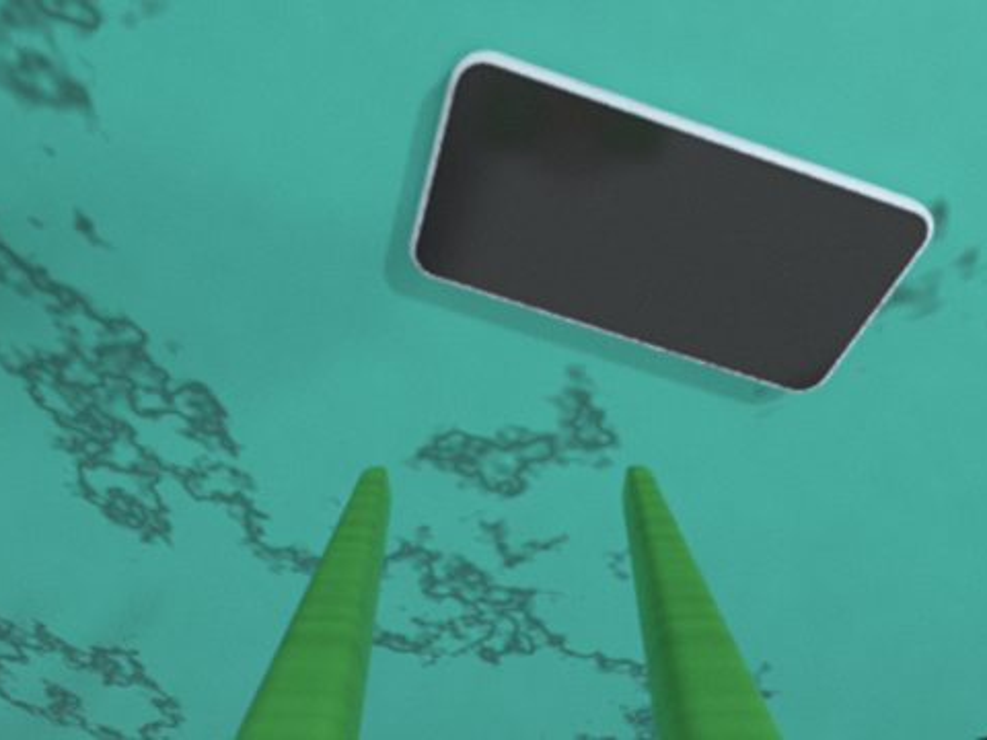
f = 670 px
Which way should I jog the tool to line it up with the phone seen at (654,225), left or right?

Right, no doubt.

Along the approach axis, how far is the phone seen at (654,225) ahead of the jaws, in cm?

Looks like 10.8 cm.

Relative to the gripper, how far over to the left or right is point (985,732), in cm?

From here, 25.6 cm to the right.

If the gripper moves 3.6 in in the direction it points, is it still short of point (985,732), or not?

no

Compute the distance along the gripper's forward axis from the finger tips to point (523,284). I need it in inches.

Still 4.2 in.

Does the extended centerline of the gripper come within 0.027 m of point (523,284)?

no

